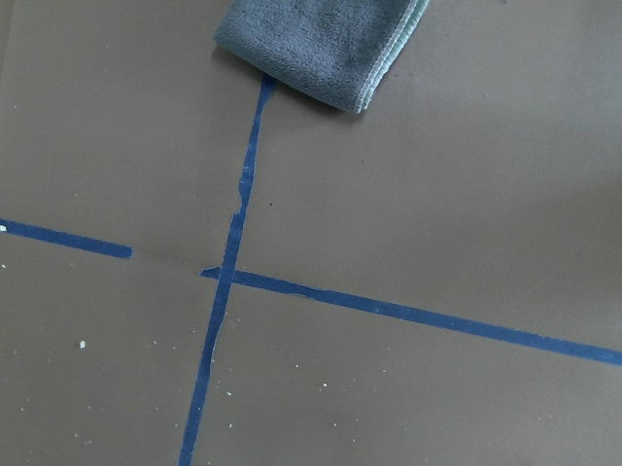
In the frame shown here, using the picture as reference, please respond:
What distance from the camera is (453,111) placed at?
324 millimetres

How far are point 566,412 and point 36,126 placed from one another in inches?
17.39

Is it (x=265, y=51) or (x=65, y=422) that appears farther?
(x=65, y=422)

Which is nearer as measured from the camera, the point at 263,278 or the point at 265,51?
the point at 265,51

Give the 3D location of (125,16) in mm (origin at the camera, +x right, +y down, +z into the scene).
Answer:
(-138, -159, 333)

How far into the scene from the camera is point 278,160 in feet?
1.079

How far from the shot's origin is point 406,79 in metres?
0.325

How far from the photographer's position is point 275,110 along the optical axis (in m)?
0.329

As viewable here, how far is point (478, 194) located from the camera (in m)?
0.324

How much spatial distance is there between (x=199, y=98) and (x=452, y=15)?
7.60 inches

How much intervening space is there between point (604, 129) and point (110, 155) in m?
0.360

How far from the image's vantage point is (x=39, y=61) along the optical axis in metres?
0.335

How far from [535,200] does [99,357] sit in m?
0.339

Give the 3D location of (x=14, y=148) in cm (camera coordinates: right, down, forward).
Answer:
(-22.4, -6.3, 33.6)

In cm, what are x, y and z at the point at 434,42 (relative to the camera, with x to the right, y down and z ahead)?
(8.9, -13.7, 32.4)

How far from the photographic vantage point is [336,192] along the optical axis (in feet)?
1.074

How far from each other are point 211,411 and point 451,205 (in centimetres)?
23.2

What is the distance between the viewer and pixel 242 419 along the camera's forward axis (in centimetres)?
33.1

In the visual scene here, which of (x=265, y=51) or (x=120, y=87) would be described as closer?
(x=265, y=51)

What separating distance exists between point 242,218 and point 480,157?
178mm

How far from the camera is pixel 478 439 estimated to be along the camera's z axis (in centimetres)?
32.5
